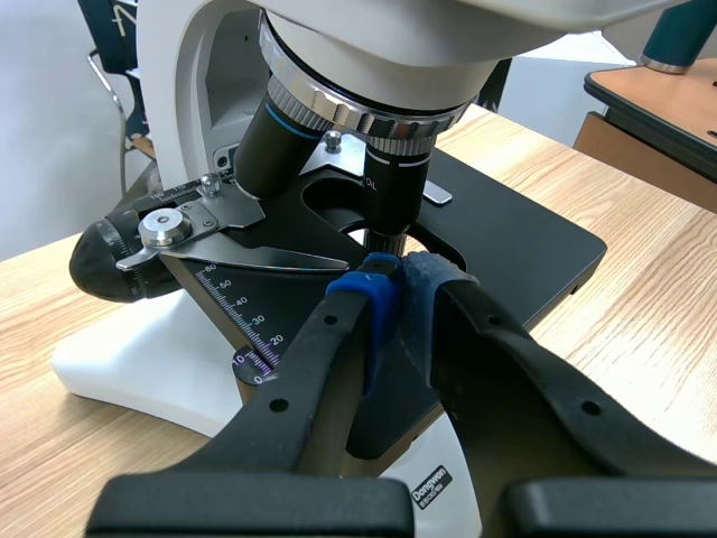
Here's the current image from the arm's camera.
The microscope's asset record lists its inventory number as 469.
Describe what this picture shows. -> A black two-fingered gripper with blue tips reaches toward the stage of a white microscope standing on a light wood-grain table.
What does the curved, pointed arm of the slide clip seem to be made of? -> Shiny metal
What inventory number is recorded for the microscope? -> The microscope's inventory number is 469.
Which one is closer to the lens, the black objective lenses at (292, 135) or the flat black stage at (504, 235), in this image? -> The black objective lenses.
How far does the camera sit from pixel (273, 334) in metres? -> 0.134 meters.
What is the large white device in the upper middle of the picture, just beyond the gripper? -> A microscope
